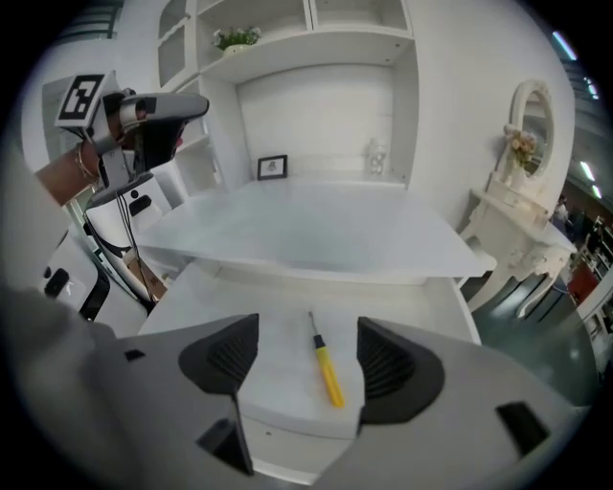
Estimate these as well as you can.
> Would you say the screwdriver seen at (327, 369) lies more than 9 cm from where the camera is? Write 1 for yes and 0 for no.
1
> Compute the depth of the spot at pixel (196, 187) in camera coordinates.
Its depth is about 61.6 cm.
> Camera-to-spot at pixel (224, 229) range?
Maybe 31.4 cm.
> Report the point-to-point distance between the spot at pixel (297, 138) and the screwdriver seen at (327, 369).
Roughly 78.1 cm in a straight line.
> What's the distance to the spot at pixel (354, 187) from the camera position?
Estimated at 45.2 cm.
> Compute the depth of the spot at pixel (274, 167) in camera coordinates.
The camera is 62.3 cm from the spot at pixel (274, 167).
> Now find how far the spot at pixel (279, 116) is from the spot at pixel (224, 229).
Roughly 57.8 cm in a straight line.
